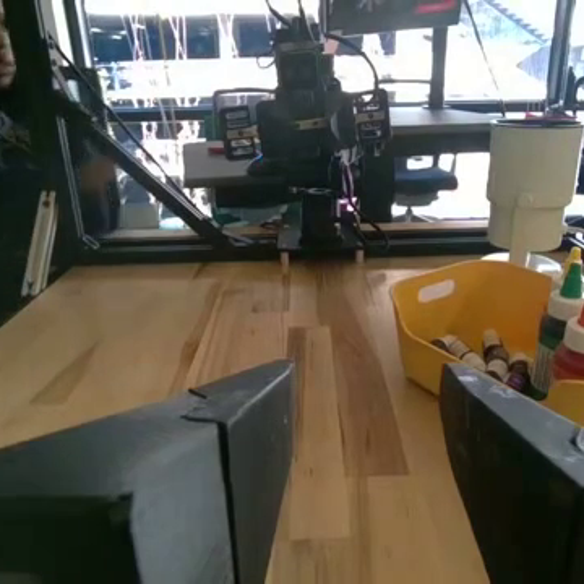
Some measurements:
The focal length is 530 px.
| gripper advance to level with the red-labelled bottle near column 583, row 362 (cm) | 19.5 |
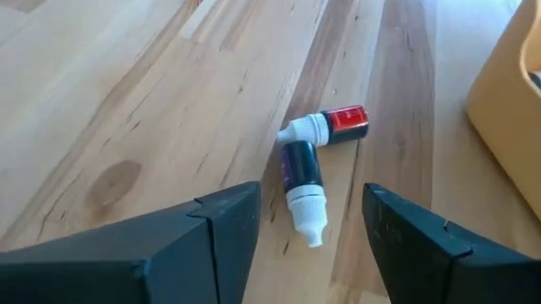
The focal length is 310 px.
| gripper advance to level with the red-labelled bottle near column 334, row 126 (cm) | 5.7 |
